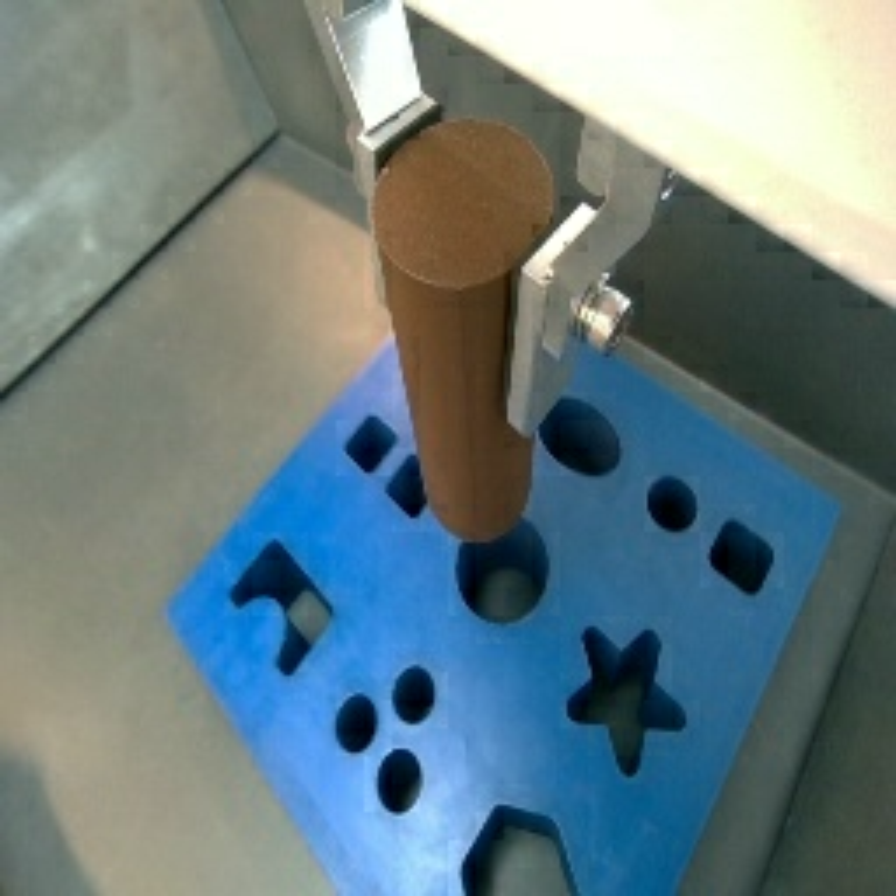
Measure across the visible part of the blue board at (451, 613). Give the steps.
True size ≈ 24.2 cm
Endpoints: (239, 519), (738, 740)
Size in the image = √((738 − 239)² + (740 − 519)²) = 546 px
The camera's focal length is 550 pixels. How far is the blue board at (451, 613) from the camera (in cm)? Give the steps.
Distance = focal length × true size ÷ size in the image = 550 × 24.2 ÷ 546 = 24.4 cm
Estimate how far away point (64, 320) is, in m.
0.451
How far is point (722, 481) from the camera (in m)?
0.258
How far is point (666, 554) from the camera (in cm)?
24.7
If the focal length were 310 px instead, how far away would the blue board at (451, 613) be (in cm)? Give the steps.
Distance = focal length × true size ÷ size in the image = 310 × 24.2 ÷ 546 = 13.7 cm
